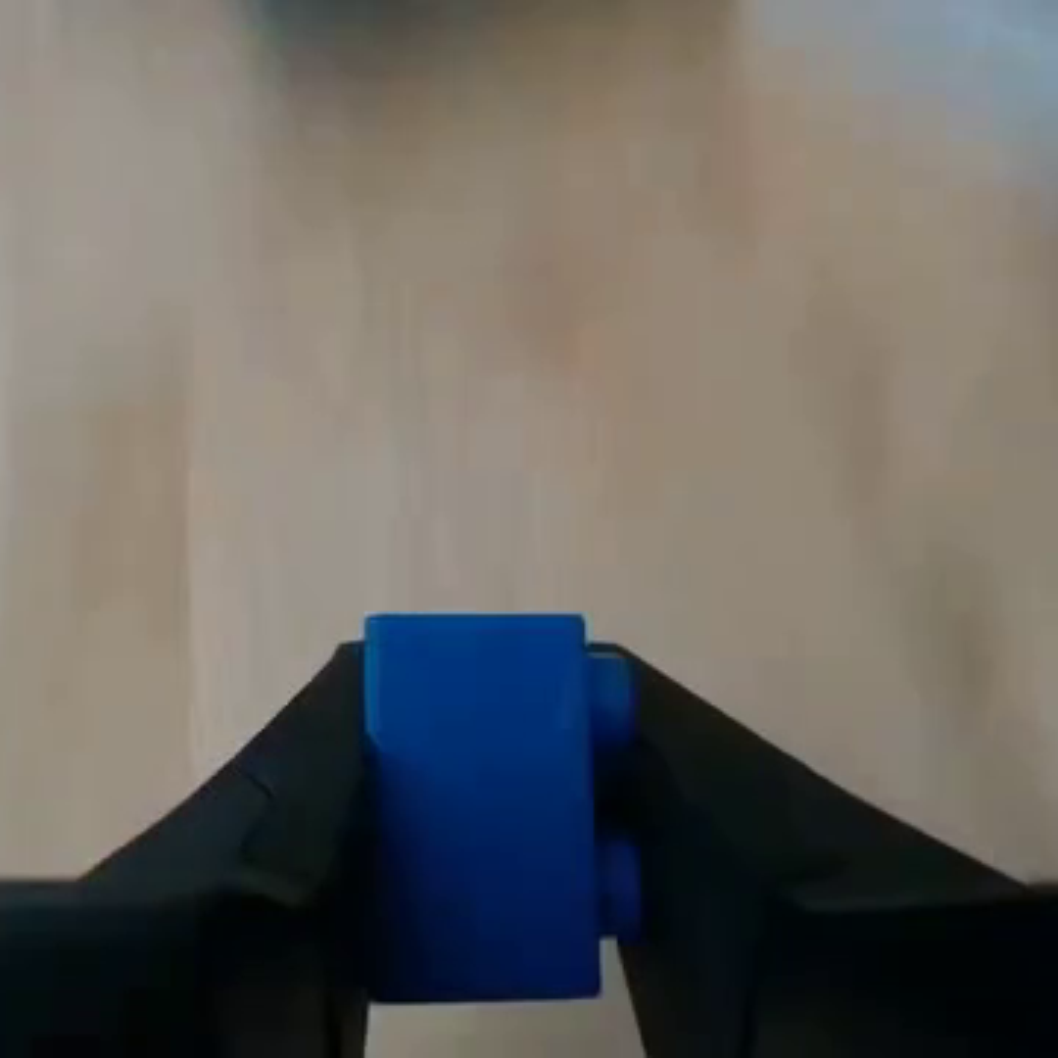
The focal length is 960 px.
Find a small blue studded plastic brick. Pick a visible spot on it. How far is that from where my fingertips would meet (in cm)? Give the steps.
Where the fingertips would meet: pixel (478, 705), depth ≈ 11.0 cm
Small blue studded plastic brick: pixel (474, 800), depth ≈ 8.0 cm
Ahead = object depth − fingertip depth = 8.0 − 11.0 = -3.0 cm
Right of the fingertips ≈ -0.3 cm
Down from the fingertips ≈ 0.3 cm
Distance = √(ahead² + right² + down²) = √((-3.0)² + (-0.3)² + 0.3²) = 3.0 cm
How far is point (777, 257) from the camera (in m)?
0.21
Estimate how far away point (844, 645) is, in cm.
17.3
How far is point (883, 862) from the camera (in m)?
0.06
